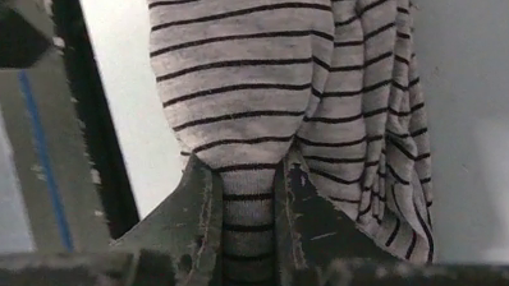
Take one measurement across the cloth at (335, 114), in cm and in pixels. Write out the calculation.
True span ≈ 6.2 cm
Edge pixels: (175, 133), (423, 104)
Span in the image = √((423 - 175)² + (133 - 104)²) = 250 px
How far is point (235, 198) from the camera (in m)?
0.10
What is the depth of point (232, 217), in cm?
9.3
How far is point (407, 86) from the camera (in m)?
0.14
